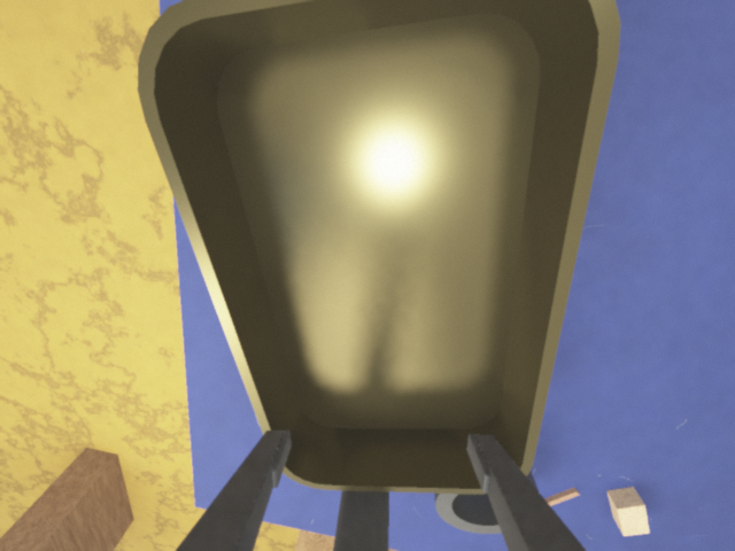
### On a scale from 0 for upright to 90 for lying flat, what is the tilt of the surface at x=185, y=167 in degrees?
0 degrees.

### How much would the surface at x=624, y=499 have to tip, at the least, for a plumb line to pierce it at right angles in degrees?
90 degrees.

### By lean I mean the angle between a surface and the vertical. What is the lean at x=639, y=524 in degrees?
90 degrees.

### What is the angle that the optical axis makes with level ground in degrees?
63 degrees.

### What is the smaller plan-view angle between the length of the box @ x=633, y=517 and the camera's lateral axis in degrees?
65 degrees.

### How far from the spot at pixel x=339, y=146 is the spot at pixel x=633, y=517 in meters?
0.521 m.

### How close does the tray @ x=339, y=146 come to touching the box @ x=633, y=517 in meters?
0.192 m.

